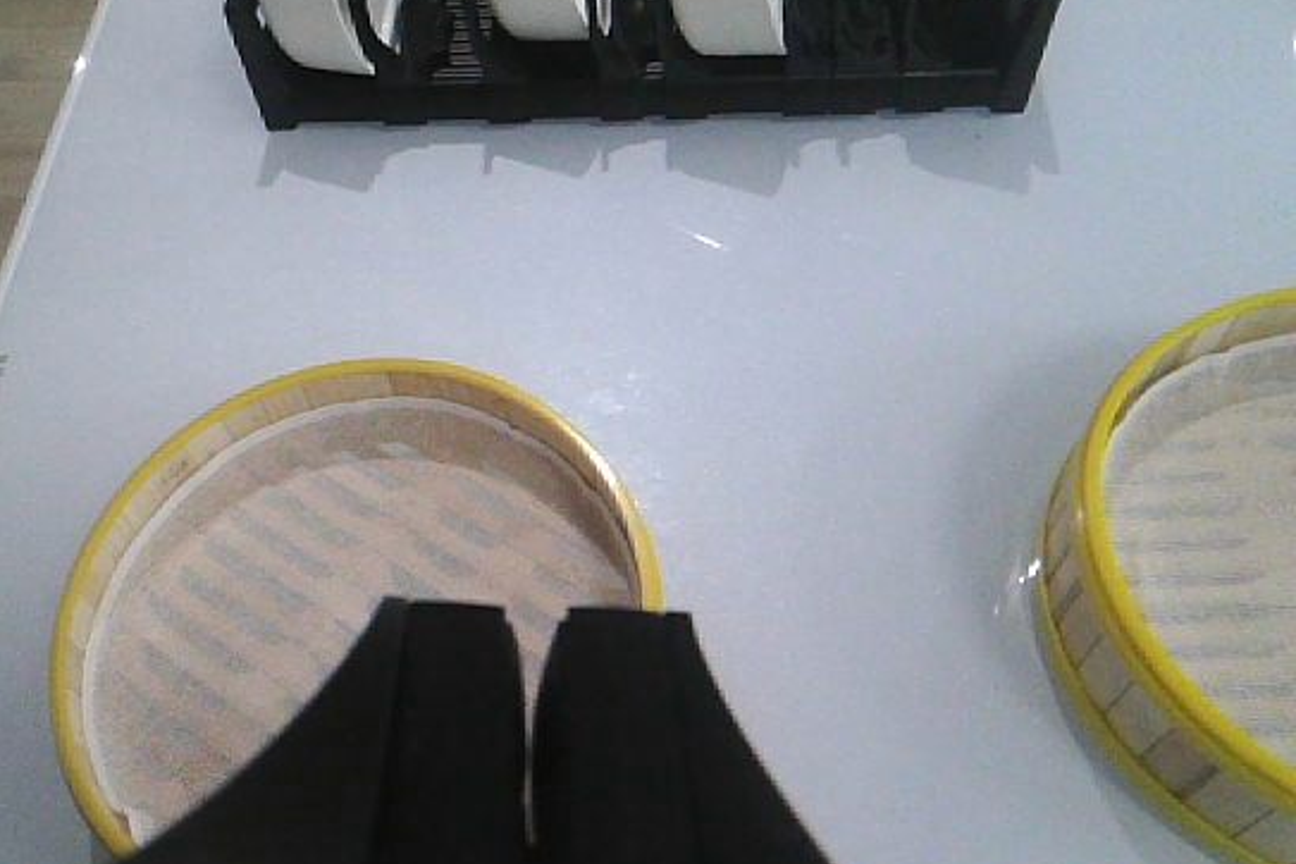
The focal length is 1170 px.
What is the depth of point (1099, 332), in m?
0.526
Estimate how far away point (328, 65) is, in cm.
62.0
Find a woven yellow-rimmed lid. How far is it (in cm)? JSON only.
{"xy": [344, 485], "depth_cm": 49.1}
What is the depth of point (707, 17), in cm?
57.9
